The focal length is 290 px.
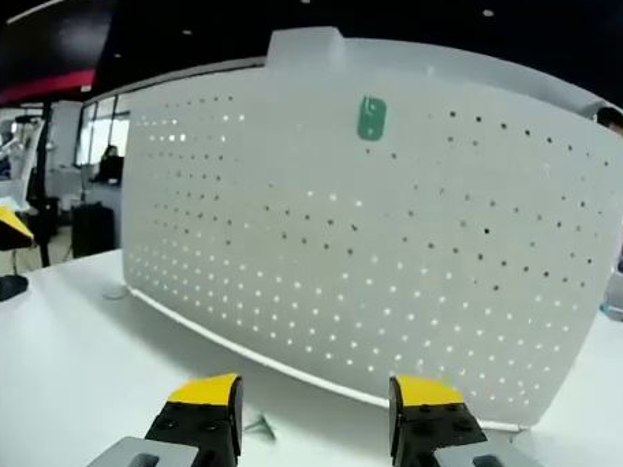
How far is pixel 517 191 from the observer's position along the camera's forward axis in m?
0.22

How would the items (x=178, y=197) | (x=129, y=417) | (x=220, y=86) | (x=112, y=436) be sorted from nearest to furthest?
(x=112, y=436) < (x=129, y=417) < (x=220, y=86) < (x=178, y=197)

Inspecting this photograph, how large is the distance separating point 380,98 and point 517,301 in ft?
0.80

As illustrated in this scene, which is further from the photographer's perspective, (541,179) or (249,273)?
(249,273)

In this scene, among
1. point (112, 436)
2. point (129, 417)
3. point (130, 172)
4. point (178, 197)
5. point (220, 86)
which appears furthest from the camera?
point (130, 172)

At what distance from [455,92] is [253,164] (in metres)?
0.23

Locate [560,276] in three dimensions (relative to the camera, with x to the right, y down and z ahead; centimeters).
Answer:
(25.1, 4.0, 20.9)

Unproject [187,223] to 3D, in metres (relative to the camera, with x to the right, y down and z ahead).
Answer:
(-0.173, -0.015, 0.380)

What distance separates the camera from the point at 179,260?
1.302ft

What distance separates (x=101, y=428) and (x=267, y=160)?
1.136 ft

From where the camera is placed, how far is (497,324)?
0.24 meters

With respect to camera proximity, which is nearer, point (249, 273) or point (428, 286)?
point (428, 286)

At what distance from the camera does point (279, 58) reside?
104.73 inches

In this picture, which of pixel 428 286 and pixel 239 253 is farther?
pixel 239 253

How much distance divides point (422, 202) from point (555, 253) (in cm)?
15.1

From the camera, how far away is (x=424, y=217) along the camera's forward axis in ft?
0.85

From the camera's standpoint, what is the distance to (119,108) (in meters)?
4.22

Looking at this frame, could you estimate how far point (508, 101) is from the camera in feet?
0.69

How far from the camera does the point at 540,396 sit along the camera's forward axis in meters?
0.22

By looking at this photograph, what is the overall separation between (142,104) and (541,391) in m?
0.71

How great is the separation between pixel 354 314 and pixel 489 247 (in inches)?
6.21

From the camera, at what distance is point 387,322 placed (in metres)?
0.29

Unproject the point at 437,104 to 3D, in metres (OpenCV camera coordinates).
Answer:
(0.120, -0.125, 0.239)
